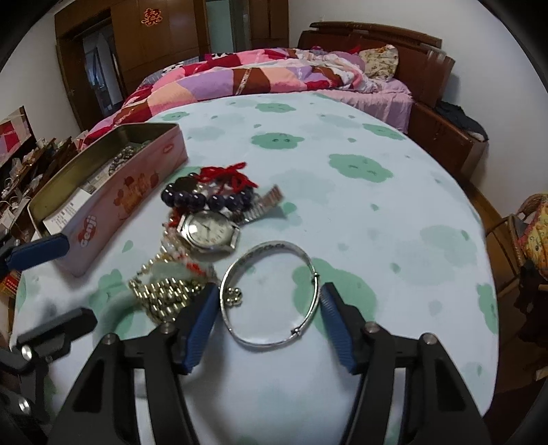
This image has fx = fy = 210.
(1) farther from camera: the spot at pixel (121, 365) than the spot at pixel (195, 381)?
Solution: no
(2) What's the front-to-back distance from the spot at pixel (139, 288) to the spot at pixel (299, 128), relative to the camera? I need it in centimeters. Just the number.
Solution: 14.8
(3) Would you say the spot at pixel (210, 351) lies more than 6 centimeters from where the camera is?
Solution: yes
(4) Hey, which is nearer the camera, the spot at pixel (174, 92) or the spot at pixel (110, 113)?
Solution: spot at pixel (174, 92)
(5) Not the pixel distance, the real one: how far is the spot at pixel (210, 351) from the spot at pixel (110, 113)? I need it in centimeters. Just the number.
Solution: 468.3
